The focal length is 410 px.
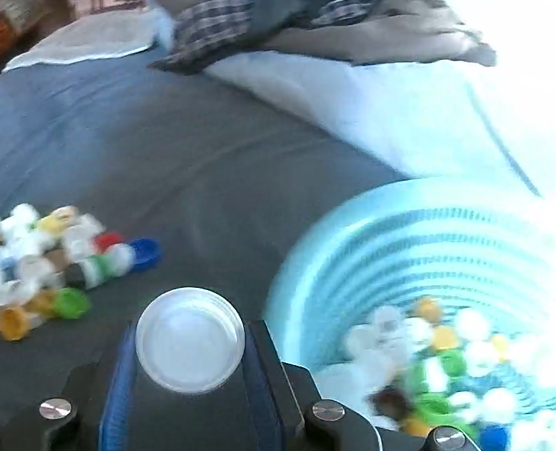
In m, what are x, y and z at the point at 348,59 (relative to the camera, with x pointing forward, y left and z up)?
(0.729, -0.143, 0.307)

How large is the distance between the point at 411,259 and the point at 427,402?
131 millimetres

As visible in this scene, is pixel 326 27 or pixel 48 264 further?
pixel 326 27

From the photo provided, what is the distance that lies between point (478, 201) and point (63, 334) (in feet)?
1.284

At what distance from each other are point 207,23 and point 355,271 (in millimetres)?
638

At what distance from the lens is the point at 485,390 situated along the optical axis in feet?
1.016

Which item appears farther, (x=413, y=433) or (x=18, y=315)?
(x=18, y=315)

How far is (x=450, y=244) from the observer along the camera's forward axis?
1.206 feet

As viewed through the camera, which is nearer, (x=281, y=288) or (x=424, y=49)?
(x=281, y=288)

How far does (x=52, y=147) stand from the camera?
0.559m

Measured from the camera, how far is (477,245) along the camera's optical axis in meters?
0.366

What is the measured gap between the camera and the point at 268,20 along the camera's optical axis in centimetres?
74.1

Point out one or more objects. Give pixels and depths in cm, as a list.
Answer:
- white cap [191,339]: 10.9 cm
- turquoise basket [326,271]: 28.9 cm

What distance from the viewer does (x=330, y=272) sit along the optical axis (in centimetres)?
29.5

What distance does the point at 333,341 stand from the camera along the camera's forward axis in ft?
1.030

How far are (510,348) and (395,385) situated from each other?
145 millimetres

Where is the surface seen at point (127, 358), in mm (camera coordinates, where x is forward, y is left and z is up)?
(97, 37, -34)

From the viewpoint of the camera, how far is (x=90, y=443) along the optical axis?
64 millimetres
